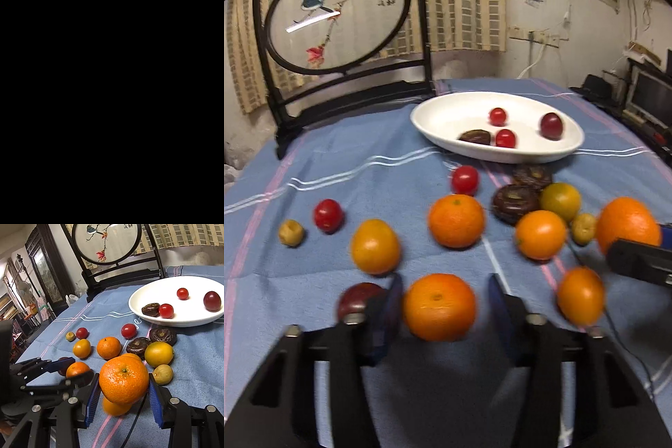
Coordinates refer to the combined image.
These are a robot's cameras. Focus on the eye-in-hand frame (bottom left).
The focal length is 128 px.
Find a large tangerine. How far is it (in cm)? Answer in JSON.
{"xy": [123, 379], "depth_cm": 9.6}
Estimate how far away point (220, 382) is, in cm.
12.3
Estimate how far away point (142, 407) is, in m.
0.144
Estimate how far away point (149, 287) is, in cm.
35.4
